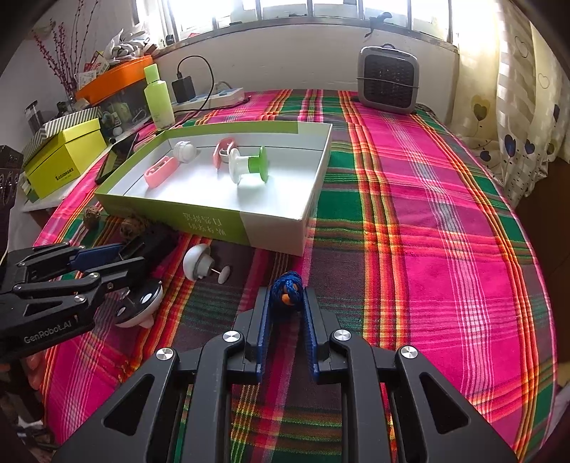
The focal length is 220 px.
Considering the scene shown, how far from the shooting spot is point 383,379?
0.064m

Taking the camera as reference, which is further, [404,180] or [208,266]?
[404,180]

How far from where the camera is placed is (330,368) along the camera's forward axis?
6.6cm

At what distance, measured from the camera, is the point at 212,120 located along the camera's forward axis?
0.346 meters

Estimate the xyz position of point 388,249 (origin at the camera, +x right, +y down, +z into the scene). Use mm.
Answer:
(75, 8, 145)

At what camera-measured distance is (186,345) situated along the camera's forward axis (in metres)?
0.114

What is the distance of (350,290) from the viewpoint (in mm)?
129

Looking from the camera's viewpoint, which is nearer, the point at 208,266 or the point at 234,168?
the point at 208,266

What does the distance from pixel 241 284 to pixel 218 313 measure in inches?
0.98

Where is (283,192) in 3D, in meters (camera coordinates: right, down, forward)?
(0.000, -0.041, 0.191)

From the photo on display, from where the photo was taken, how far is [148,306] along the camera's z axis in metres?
0.110

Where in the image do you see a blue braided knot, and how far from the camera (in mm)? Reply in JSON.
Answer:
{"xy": [287, 285], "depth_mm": 112}

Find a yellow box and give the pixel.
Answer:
(66, 160)

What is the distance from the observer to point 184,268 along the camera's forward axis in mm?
130

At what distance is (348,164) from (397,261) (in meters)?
0.124

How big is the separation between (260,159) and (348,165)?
0.095m

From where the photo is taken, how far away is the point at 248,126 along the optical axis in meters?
0.232

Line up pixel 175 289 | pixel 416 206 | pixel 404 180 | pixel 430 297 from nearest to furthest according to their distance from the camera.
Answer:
pixel 430 297 → pixel 175 289 → pixel 416 206 → pixel 404 180

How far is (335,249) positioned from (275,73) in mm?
598
